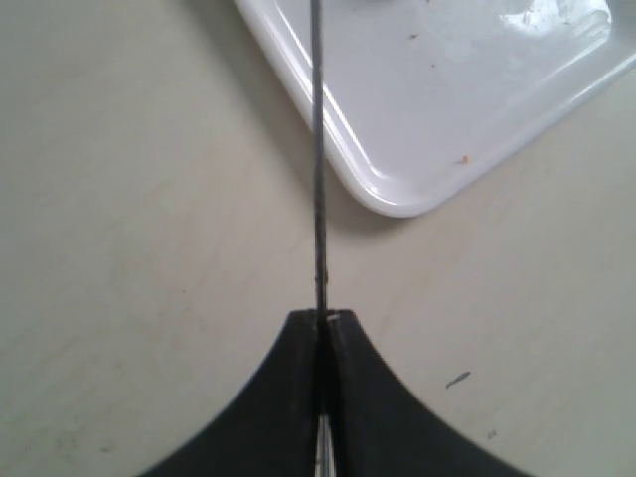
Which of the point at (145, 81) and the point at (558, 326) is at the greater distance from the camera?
The point at (558, 326)
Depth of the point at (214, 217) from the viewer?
19.6 centimetres
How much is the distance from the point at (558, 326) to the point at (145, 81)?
22.0 centimetres
